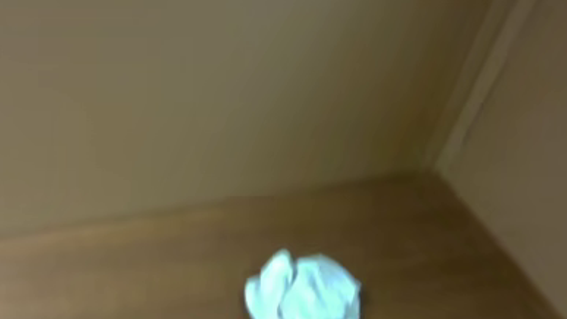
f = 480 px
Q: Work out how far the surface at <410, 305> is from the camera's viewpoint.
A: approx. 69.8 cm
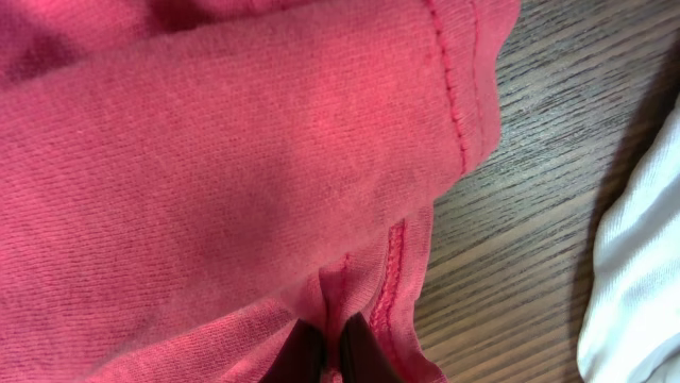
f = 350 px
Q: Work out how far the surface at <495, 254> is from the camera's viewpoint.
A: approx. 9.9 cm
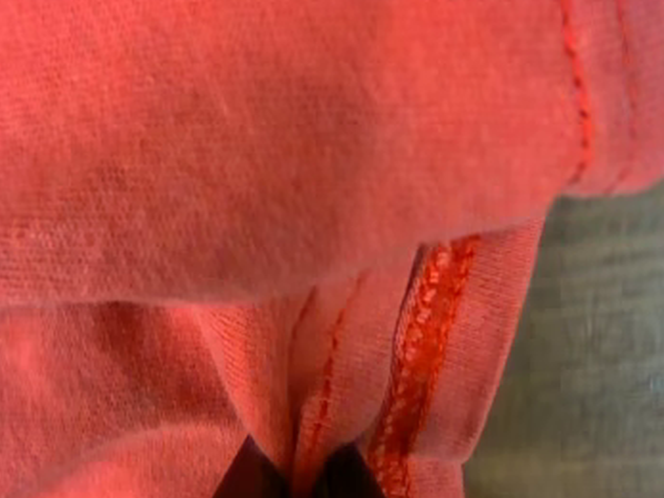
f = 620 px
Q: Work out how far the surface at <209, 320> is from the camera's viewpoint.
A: approx. 9.1 cm
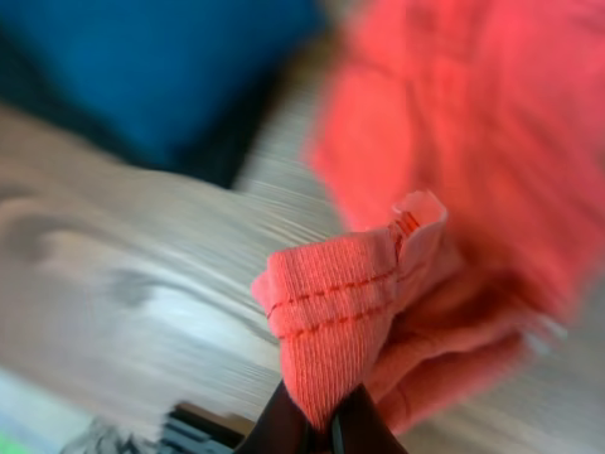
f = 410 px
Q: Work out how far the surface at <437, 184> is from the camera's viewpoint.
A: approx. 35.6 cm
